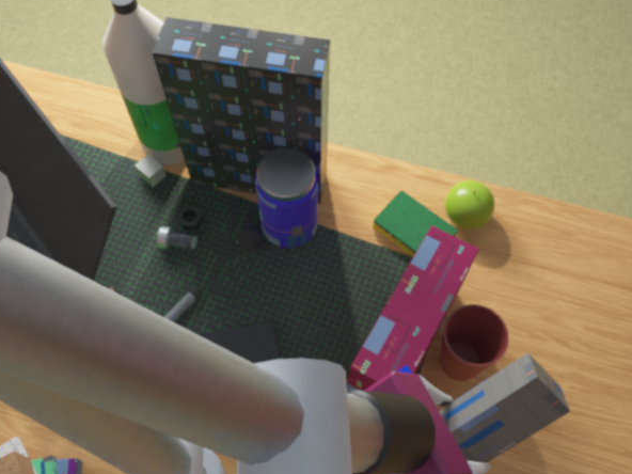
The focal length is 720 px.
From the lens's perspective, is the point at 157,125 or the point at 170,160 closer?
the point at 157,125

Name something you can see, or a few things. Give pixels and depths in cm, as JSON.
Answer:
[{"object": "bottle", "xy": [140, 76], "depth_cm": 92.3}, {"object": "jar", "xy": [287, 196], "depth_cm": 91.8}, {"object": "sponge", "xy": [408, 222], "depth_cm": 104.3}, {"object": "box", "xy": [243, 98], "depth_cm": 87.9}]

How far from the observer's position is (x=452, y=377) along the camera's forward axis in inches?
37.67

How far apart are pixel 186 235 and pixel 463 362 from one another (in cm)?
43.3

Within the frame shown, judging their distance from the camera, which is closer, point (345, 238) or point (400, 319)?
point (400, 319)

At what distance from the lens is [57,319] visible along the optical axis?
12.26 inches

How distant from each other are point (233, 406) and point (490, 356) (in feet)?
1.990

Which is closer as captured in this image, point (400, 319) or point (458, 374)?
point (400, 319)

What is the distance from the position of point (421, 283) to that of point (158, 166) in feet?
1.495

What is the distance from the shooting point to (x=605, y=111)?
209.2 cm

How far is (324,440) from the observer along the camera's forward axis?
16.69 inches

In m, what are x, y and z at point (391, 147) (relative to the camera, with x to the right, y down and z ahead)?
(0.214, -0.254, 2.036)

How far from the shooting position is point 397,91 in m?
2.125

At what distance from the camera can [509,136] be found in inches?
80.87

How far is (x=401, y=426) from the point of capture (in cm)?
51.3

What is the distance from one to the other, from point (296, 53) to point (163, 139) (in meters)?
0.307

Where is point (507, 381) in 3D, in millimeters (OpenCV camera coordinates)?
(175, 132, 655)

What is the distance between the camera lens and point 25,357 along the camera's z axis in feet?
1.013
